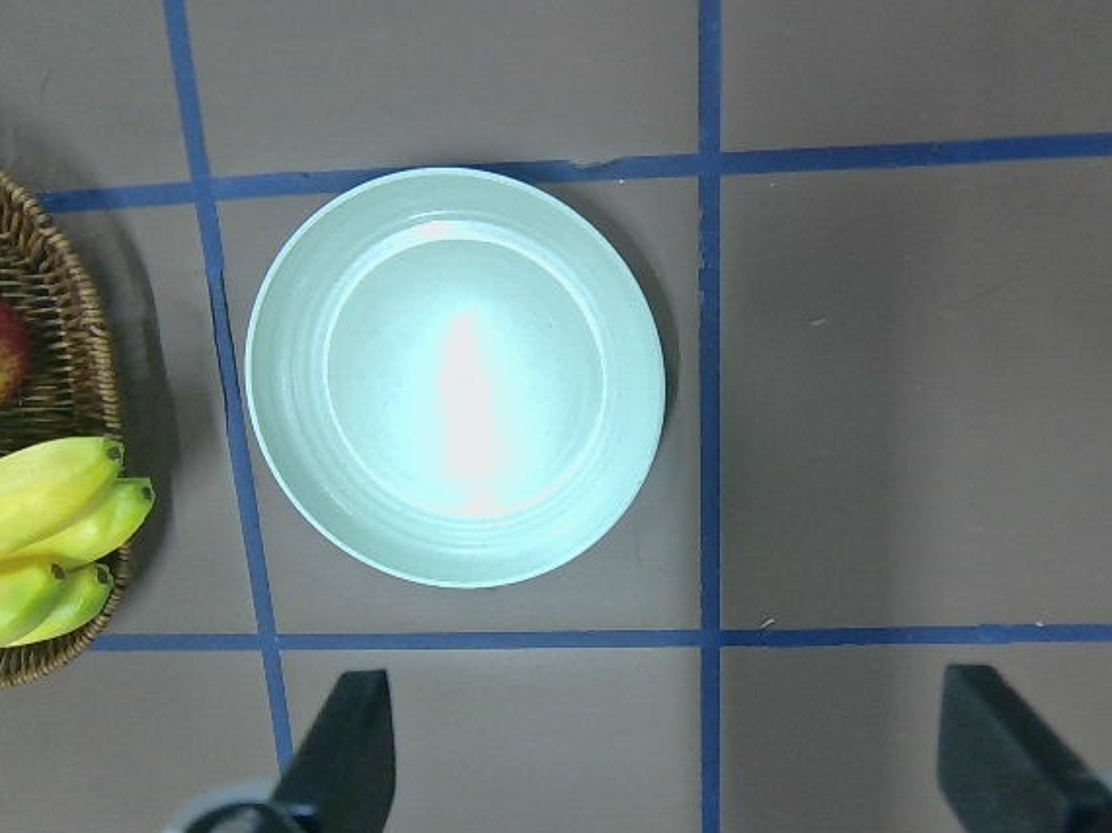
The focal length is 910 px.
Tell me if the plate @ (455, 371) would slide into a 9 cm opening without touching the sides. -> No
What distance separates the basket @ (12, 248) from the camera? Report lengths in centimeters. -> 43.7
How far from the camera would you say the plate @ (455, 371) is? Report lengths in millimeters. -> 441
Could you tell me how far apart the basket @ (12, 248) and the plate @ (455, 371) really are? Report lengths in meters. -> 0.221
